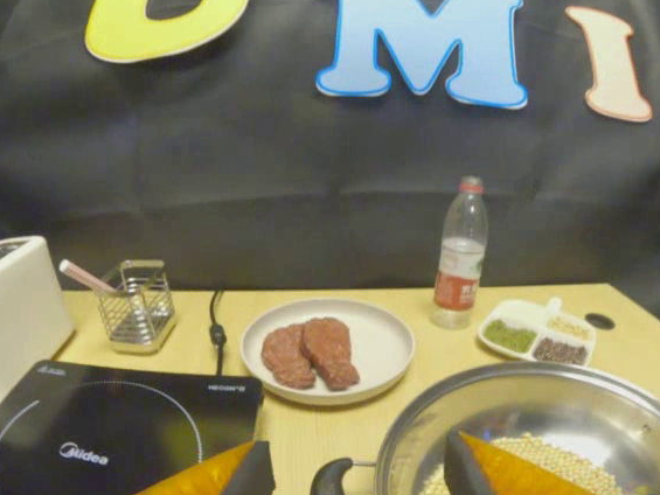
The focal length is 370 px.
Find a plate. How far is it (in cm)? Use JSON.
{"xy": [382, 344], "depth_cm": 47.8}
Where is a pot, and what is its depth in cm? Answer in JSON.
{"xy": [579, 409], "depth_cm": 29.2}
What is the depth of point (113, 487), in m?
0.195
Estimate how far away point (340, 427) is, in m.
0.348
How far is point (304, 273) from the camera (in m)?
0.646
